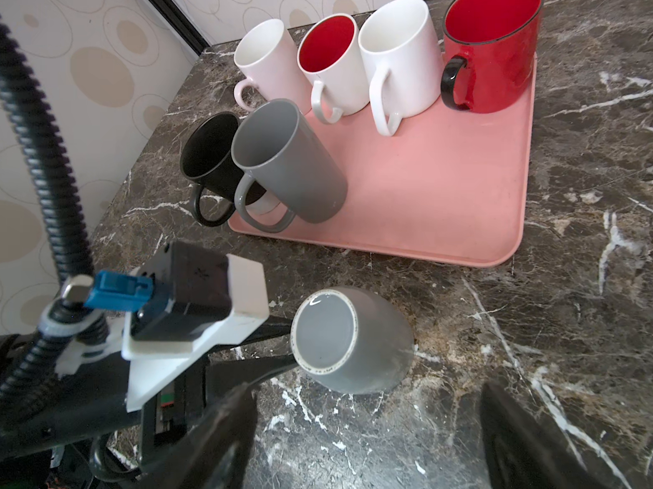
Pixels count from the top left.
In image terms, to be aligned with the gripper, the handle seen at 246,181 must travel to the right.
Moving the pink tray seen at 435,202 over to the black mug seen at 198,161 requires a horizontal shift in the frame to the left.
